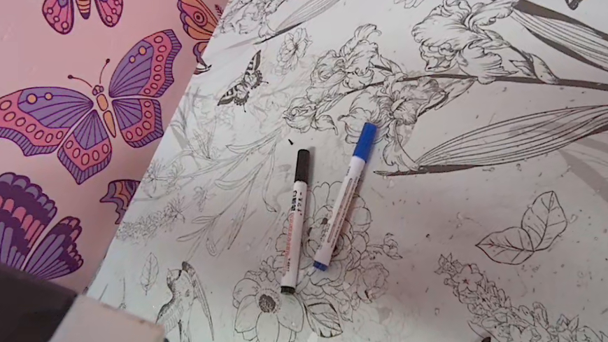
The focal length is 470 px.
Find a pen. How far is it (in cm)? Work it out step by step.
Location: (370, 128)
Edges: (319, 269), (373, 124)
Size in pixels = sqrt((373 - 319)**2 + (269 - 124)**2) = 155 px
Actual size ~ 13.6 cm
Distance from the camera = focal length * actual size / size in pixels = 470 * 13.6 / 155 = 41.2 cm
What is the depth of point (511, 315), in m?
0.323
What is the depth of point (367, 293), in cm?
39.4
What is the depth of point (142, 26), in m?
0.739
